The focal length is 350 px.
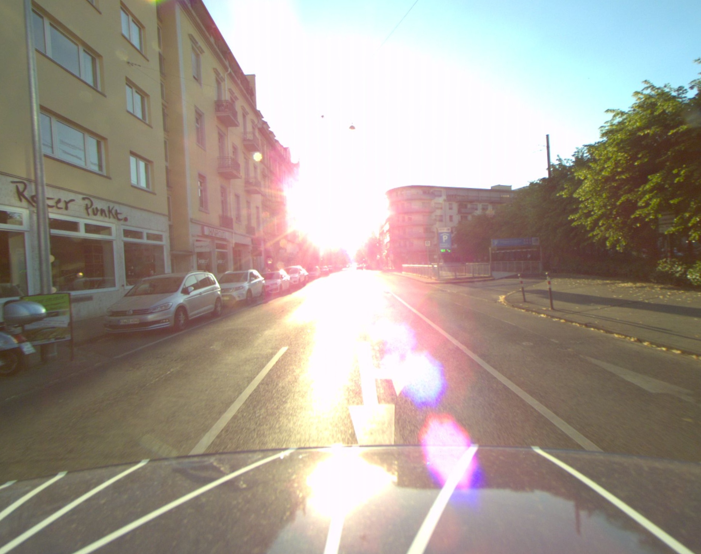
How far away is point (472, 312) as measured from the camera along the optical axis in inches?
432

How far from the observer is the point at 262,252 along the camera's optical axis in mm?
31514

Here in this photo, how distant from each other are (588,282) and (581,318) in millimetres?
10349

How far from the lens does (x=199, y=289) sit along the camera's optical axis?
11.1 m

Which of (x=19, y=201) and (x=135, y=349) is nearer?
(x=135, y=349)

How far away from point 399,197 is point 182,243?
62281 mm

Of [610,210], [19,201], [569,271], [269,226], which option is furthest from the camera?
[269,226]

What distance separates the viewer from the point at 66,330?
6455mm

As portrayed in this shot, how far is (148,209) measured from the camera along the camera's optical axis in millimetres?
16006

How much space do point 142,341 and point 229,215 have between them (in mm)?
18599

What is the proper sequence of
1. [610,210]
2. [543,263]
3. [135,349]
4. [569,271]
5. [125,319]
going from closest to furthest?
[135,349] → [125,319] → [610,210] → [569,271] → [543,263]

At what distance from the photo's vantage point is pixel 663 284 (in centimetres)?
1406

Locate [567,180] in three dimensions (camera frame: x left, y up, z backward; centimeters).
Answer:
(-1361, 607, -2170)

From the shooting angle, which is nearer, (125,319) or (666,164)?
(125,319)

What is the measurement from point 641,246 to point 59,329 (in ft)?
65.5

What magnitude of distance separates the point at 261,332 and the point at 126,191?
1007 centimetres

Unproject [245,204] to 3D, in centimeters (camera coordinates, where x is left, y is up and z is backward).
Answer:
(907, 628, -3013)

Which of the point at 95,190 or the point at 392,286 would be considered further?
the point at 392,286

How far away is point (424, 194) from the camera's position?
249ft

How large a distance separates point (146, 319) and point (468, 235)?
43292mm

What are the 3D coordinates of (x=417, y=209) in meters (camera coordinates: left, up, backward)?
(-14.46, 14.87, -76.09)

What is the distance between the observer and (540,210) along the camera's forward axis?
2611 cm

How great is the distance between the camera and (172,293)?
32.0 ft
